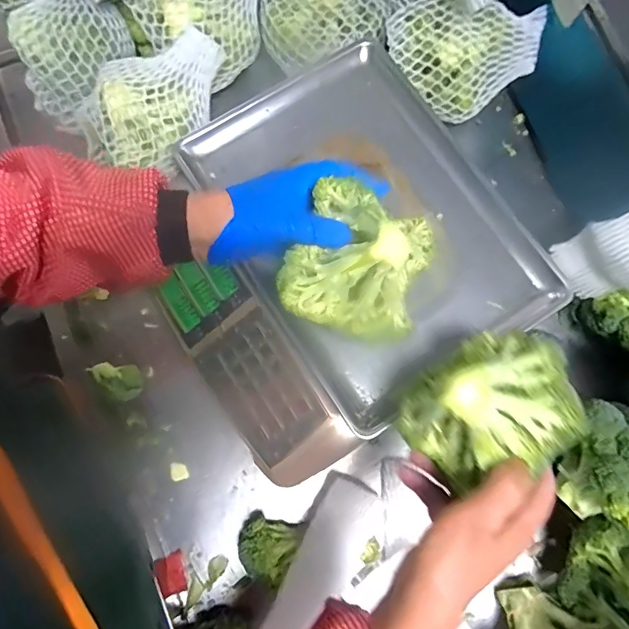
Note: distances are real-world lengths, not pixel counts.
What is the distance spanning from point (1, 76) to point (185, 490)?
591 millimetres

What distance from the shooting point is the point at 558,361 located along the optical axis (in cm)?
32.0

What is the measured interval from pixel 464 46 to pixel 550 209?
0.226m

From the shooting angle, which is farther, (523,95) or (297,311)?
(523,95)

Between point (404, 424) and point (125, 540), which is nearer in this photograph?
point (404, 424)

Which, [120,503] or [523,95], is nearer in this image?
[120,503]

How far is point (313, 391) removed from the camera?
1.451 feet

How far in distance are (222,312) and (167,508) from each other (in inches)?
8.55

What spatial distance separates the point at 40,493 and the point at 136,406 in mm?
120

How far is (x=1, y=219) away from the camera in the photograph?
0.300m

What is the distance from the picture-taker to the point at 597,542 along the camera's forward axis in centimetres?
41.8

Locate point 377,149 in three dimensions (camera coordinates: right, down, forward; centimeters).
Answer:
(6.3, -16.7, 46.2)

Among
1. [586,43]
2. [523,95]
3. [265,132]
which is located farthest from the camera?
[523,95]

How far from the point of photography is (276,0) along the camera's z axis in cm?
52.7

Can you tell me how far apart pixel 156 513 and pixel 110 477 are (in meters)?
0.062

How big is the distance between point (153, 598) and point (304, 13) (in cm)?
64.7

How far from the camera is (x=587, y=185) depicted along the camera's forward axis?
1.846ft

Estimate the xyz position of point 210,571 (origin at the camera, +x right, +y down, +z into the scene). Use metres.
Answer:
(-0.107, 0.265, 0.473)

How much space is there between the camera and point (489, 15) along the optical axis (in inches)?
19.57

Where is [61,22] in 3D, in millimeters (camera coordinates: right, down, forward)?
(-267, -309, 485)

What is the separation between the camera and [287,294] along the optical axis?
1.158 ft

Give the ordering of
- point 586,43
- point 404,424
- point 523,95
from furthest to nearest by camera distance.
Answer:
point 523,95 > point 586,43 > point 404,424

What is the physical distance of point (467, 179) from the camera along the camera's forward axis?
0.466m
